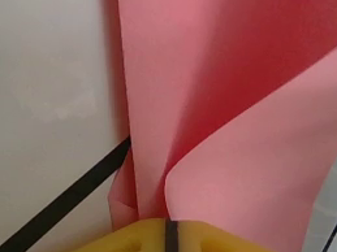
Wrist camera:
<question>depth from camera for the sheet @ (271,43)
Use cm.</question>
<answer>10.2</answer>
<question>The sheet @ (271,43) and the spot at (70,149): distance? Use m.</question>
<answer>0.045</answer>
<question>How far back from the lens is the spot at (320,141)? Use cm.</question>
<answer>12.5</answer>
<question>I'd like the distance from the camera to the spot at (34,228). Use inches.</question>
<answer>3.1</answer>
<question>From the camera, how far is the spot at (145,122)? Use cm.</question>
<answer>9.3</answer>
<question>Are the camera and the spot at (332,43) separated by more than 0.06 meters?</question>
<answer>Yes.</answer>
